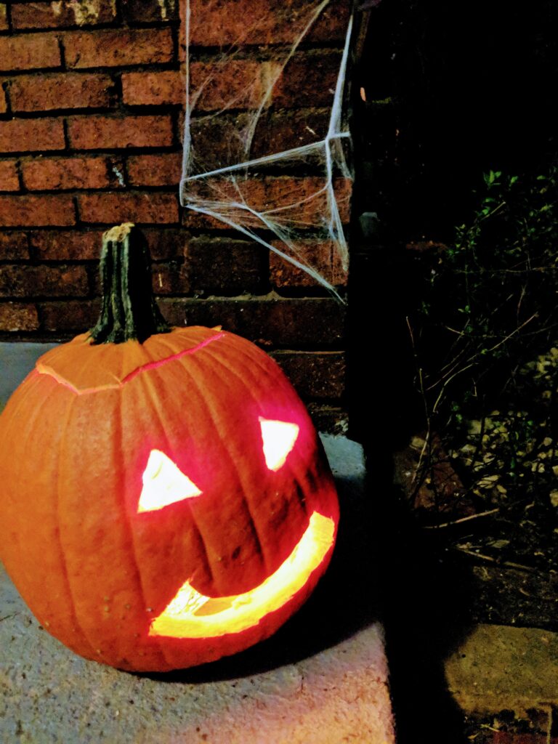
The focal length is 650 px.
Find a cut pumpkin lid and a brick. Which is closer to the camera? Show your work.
Cut pumpkin lid: pixel (120, 357), depth ≈ 54.0 cm
Brick: pixel (265, 318), depth ≈ 80.3 cm
Comparison: 54.0 < 80.3
Closer: cut pumpkin lid
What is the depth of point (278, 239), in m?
0.768
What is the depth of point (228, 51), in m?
0.708
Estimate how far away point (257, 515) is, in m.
0.523
